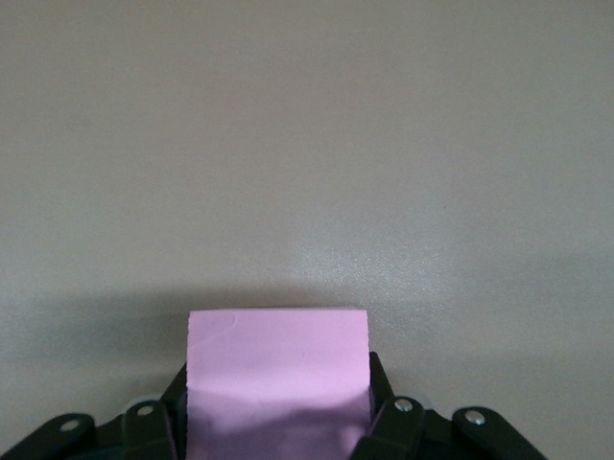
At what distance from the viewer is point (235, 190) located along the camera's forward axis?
193 millimetres

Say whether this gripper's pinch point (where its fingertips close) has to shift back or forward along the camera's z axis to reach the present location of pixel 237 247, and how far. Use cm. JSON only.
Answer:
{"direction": "forward", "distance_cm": 2.3}

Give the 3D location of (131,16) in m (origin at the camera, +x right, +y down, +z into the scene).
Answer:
(-0.102, -0.123, 0.210)

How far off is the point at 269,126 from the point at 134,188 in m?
0.077

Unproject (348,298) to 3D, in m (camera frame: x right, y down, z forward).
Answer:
(0.019, 0.033, 0.183)

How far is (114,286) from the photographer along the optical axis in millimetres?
182

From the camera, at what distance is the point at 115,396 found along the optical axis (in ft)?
0.564

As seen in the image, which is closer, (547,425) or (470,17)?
(547,425)

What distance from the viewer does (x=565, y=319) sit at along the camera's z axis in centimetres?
18.4

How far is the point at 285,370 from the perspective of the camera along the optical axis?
5.01 inches

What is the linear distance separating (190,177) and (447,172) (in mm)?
136

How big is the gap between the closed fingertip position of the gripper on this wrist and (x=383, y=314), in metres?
0.054

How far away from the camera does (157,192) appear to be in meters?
0.191

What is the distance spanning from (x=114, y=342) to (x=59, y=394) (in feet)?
0.109

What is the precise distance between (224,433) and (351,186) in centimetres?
12.6

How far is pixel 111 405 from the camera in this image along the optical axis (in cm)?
17.1

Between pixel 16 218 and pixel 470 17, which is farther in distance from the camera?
pixel 470 17

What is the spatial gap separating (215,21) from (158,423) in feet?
0.674

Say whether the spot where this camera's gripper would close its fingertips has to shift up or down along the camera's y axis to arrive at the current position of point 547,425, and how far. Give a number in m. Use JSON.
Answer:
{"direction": "down", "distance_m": 0.033}

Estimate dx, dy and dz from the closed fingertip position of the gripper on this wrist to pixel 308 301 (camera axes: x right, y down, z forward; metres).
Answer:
(0.010, -0.025, 0.019)

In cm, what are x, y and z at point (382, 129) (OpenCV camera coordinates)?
(4.0, -5.5, 20.1)

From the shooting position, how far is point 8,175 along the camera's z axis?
7.51 inches

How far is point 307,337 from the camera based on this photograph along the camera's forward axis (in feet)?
0.425

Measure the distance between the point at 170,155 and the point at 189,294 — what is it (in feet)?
0.242
